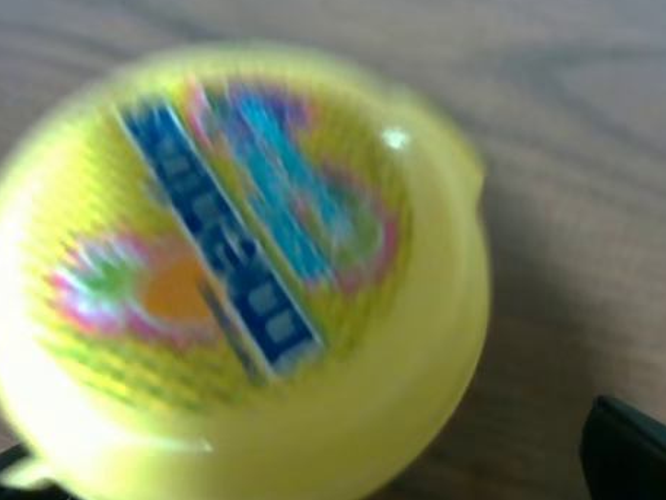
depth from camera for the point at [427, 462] Maybe 12.2 cm.
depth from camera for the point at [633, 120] Maybe 18.3 cm.
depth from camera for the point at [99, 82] Maybe 18.7 cm.
